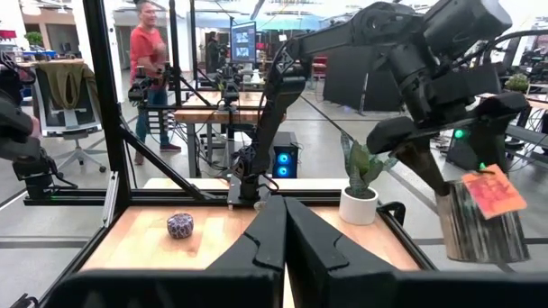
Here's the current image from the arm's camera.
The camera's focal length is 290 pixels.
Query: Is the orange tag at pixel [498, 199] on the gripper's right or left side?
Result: right
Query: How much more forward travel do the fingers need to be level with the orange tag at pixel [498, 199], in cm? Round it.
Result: 17
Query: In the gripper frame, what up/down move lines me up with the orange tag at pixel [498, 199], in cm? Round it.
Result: 9 down
